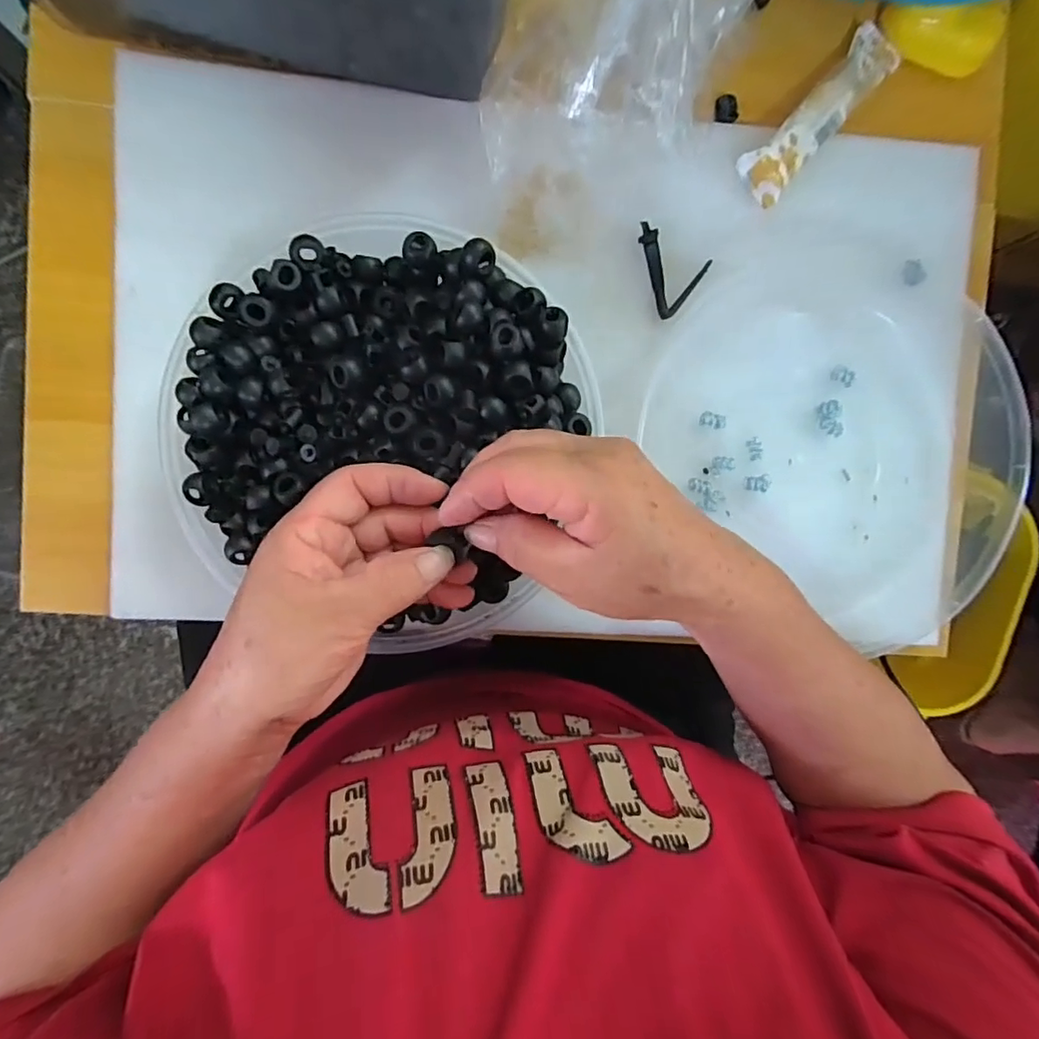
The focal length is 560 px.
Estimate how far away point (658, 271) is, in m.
0.335
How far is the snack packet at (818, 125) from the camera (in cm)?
34.0
